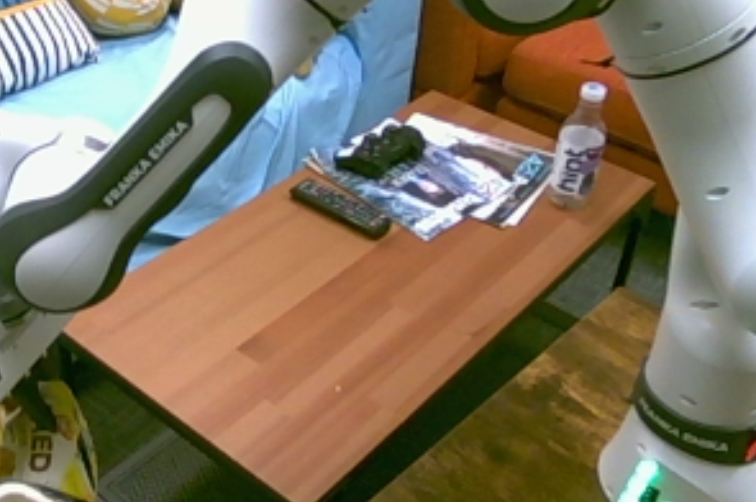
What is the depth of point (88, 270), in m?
0.735
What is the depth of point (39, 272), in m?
0.730
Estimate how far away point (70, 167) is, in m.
0.773
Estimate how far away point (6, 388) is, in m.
0.893
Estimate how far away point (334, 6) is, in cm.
71.7
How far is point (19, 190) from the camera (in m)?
0.771
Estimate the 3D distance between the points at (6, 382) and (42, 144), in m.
0.228
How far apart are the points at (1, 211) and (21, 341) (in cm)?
14.7
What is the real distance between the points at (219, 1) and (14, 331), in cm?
36.7
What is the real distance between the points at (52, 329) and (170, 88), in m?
0.333
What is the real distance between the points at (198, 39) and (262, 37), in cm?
4.5
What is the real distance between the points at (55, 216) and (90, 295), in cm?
6.9
